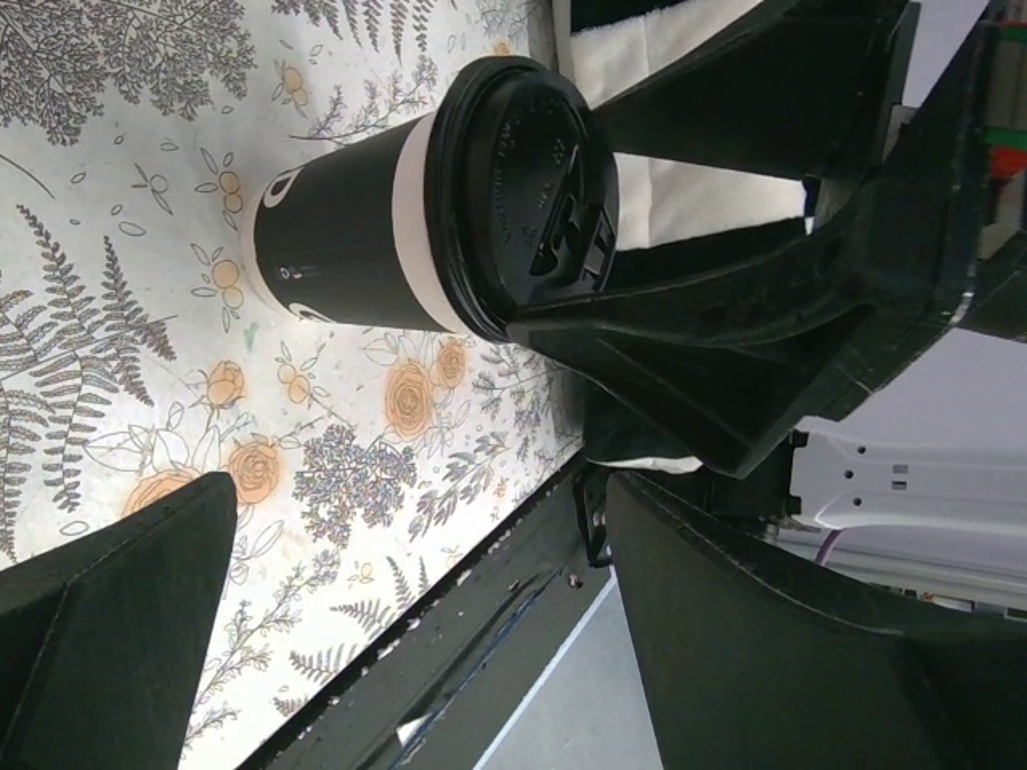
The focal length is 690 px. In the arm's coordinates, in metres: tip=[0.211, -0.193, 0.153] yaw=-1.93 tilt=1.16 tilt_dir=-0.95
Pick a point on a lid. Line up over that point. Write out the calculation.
Lid: pixel (522, 177)
Where the gripper would land: (96, 443)
Gap right in the image ≈ 0.061 m
Gap up in the image ≈ 0.082 m
Image right, in the arm's axes = (cos(yaw), sin(yaw)) = (cos(-1.93), sin(-1.93)) = (-0.352, -0.936)
Image up, in the arm's axes = (-sin(yaw), cos(yaw)) = (0.936, -0.352)
Move = gap right × image right + gap up × image up = 0.061 × (-0.352, -0.936) + 0.082 × (0.936, -0.352) = (0.055, -0.086) m
Goal = tip + move = (0.211, -0.193) + (0.055, -0.086) = (0.266, -0.279) m
Distance to move = √(0.055² + (-0.086)²) = 0.102 m
Lined up before moving (within 0.02 m)? 0.102 ≥ 0.02, so no
